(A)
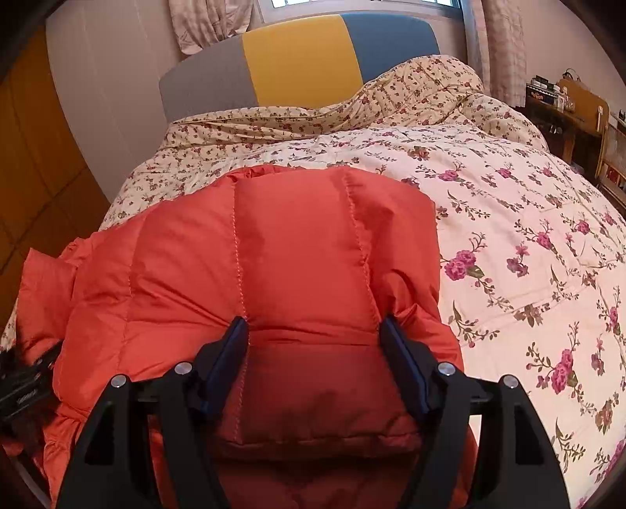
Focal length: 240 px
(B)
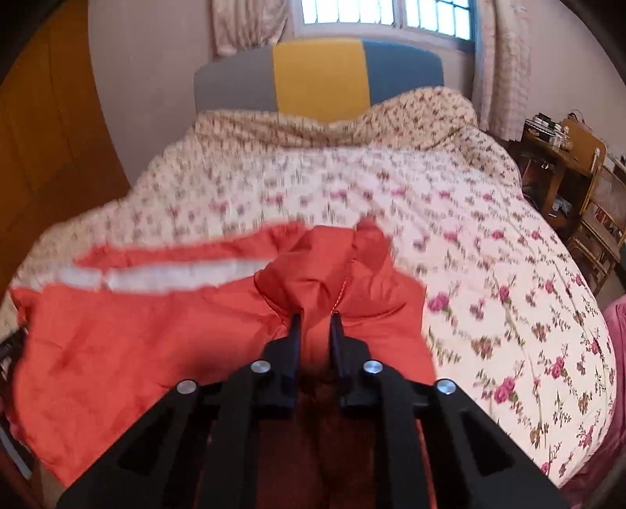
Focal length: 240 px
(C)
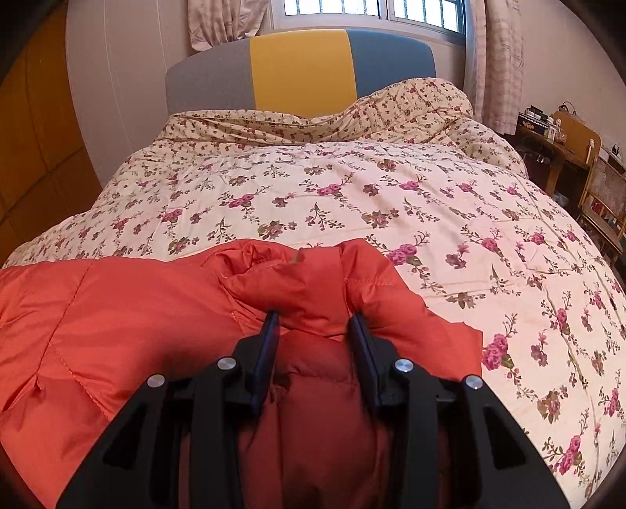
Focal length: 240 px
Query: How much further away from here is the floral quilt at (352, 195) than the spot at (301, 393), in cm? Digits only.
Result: 17.3
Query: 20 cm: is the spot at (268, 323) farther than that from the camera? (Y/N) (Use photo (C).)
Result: N.
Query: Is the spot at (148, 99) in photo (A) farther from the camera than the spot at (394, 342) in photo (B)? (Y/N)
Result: Y.
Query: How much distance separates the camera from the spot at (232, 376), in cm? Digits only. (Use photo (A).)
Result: 8.5
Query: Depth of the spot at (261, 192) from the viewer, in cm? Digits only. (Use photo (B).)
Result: 40.4
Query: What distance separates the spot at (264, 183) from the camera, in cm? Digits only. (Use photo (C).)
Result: 29.1
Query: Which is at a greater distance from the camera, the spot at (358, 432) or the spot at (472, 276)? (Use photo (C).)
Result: spot at (472, 276)
